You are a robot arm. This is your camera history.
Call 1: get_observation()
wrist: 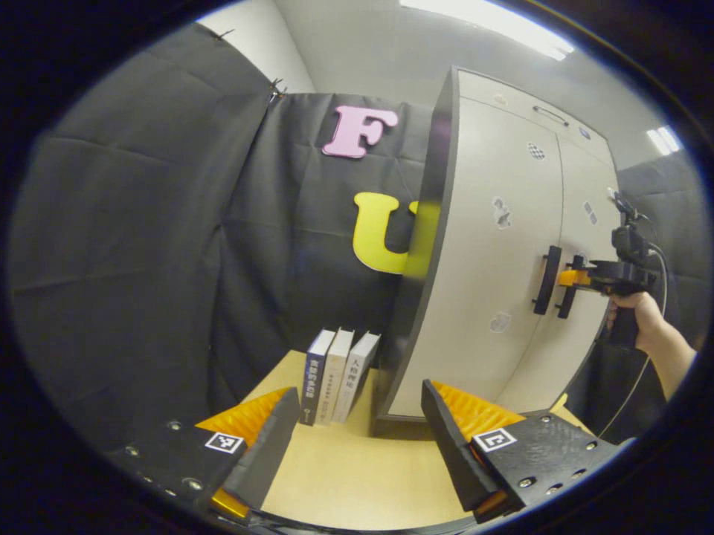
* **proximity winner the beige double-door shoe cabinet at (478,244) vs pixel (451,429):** pixel (451,429)
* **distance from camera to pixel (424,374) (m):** 0.436
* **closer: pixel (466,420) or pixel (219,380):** pixel (466,420)
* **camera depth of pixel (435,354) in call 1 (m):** 0.428
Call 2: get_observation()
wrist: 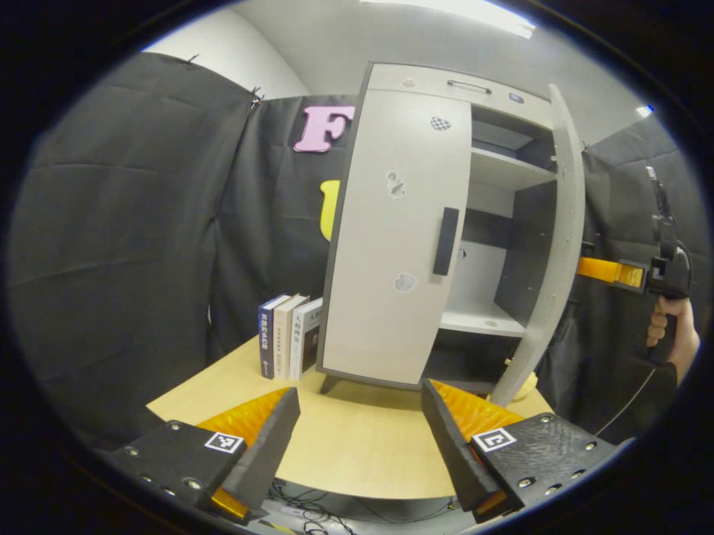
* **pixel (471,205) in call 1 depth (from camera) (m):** 0.388
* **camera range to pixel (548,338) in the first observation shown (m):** 0.392
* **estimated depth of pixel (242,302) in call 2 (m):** 1.089
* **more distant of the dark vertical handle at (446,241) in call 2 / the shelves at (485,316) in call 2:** shelves
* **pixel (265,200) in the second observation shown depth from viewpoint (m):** 1.035
